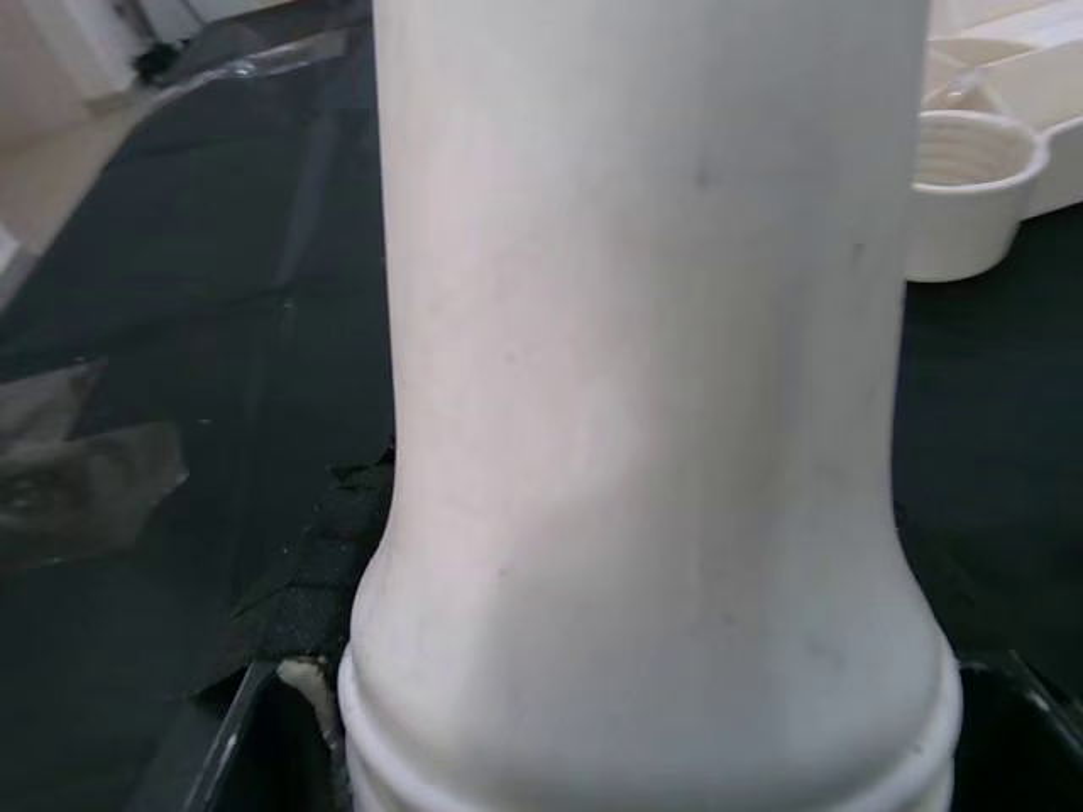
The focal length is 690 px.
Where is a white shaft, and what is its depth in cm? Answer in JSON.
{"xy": [640, 599], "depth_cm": 5.3}
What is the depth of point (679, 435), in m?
0.05
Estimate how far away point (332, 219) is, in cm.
40.5
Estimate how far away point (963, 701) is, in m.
0.06
